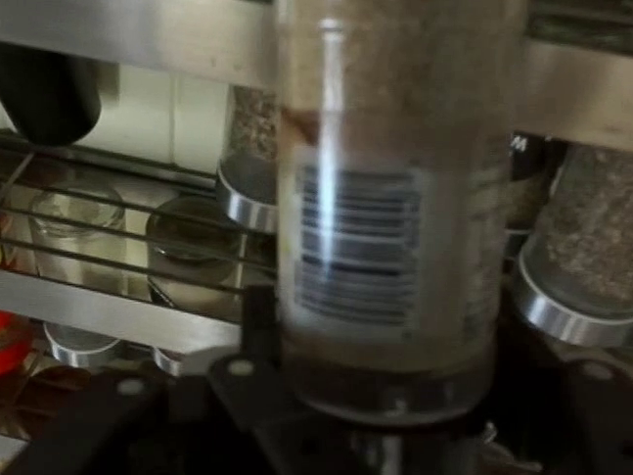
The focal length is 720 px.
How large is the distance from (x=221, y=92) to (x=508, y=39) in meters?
0.201

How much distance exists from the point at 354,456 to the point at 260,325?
1.98 inches

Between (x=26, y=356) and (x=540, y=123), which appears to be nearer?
(x=540, y=123)

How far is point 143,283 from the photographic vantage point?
28.5cm

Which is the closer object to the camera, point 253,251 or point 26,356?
point 253,251

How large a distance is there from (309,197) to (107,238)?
0.649 ft

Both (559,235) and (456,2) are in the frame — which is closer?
(456,2)

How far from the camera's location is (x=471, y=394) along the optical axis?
0.136 meters

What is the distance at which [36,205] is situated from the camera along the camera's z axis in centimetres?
31.2

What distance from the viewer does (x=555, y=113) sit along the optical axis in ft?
0.638

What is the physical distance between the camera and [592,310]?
0.796 ft

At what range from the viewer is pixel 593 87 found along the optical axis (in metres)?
0.190

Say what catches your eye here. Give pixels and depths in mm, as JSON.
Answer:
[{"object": "jar", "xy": [398, 183], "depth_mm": 118}]

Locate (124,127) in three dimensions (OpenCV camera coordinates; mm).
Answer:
(-88, -50, 323)

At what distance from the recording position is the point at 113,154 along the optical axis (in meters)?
0.334

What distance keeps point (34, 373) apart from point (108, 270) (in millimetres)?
142

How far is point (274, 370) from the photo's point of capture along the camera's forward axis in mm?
123

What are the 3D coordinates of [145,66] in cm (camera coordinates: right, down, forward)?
(-4.8, -4.8, 19.8)
